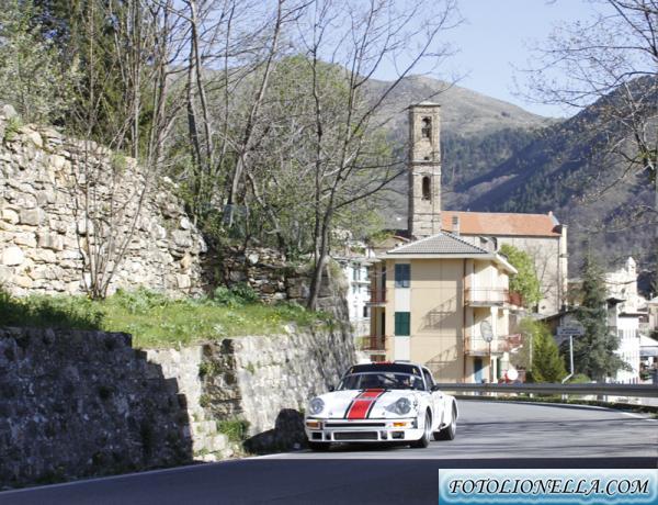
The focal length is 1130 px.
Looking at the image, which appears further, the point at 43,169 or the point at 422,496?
the point at 43,169

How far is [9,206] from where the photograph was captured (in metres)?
18.9

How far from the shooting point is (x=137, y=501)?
1084cm

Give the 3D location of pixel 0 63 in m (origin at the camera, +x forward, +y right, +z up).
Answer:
(26.45, -7.66, 4.41)

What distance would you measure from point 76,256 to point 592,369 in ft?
201

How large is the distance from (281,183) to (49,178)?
9824 millimetres

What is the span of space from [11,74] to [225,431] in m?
11.6

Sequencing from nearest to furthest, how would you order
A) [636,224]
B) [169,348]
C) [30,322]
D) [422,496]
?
[422,496], [30,322], [169,348], [636,224]

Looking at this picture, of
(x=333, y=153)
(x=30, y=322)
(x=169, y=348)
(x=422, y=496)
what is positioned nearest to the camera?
(x=422, y=496)

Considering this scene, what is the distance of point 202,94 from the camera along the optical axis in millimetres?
27234

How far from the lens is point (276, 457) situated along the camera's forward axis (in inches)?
680

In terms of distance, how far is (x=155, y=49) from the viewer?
24234mm

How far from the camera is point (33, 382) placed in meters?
14.0

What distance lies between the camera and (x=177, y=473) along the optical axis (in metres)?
14.1

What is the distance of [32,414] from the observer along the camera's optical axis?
13.8 metres

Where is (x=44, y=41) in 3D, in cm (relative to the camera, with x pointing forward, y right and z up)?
(3053, -766, 568)

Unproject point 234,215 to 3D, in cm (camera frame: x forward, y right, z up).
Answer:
(2655, -222, 86)

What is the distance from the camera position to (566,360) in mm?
79688

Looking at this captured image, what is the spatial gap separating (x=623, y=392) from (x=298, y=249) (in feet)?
37.6

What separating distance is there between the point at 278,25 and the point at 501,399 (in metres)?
22.1

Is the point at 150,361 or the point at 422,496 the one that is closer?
the point at 422,496

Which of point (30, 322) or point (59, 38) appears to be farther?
point (59, 38)

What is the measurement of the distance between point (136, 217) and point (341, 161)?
6.26 meters
